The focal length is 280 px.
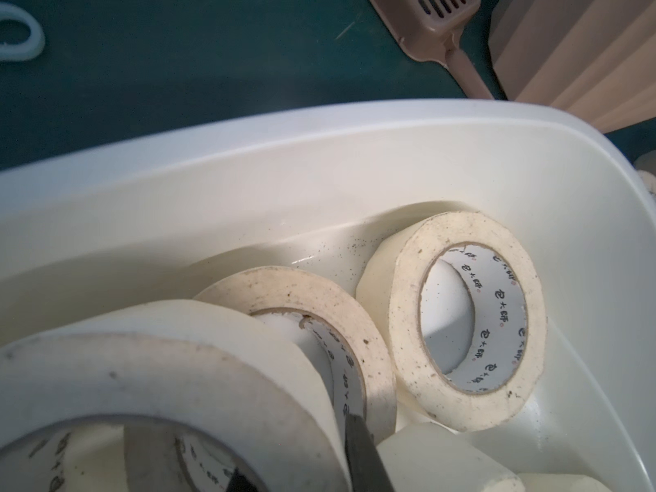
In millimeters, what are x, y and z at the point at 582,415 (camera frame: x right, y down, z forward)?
(170, 106, 187)

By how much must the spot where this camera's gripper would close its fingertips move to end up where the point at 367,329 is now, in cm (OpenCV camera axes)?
(2.2, -1.7, 3.6)

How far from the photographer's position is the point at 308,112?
81mm

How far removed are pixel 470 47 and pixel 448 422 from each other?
0.274m

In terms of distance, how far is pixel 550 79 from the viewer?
221 millimetres

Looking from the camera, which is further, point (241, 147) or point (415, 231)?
point (415, 231)

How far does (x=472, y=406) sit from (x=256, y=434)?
0.133 m

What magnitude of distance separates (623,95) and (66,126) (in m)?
0.347

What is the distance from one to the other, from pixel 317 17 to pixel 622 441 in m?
0.324

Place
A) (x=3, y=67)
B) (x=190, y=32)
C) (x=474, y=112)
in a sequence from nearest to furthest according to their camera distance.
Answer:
(x=474, y=112) < (x=3, y=67) < (x=190, y=32)

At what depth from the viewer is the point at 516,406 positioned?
15.8 cm

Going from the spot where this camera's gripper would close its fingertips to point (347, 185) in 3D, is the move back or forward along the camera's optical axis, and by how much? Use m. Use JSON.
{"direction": "forward", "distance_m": 0.022}

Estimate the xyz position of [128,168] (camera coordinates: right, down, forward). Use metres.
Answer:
(-0.047, -0.017, 0.064)

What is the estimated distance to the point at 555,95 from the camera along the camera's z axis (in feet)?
0.735

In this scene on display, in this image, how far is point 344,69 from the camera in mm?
198

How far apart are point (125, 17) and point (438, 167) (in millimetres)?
184

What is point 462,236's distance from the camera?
15.7 cm

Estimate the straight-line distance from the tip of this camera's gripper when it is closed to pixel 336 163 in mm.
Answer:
80

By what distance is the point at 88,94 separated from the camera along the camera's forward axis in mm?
138

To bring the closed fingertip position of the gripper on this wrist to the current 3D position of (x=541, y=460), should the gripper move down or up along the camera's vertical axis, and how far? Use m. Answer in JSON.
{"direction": "down", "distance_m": 0.092}

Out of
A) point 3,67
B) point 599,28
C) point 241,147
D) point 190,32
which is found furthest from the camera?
point 599,28

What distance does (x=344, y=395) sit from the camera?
13.6cm

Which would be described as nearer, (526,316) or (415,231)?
(415,231)

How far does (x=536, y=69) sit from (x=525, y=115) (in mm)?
156

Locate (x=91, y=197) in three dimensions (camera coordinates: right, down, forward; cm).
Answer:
(-5.6, -1.1, 6.3)

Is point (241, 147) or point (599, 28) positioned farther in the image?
point (599, 28)

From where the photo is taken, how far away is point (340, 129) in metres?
0.082
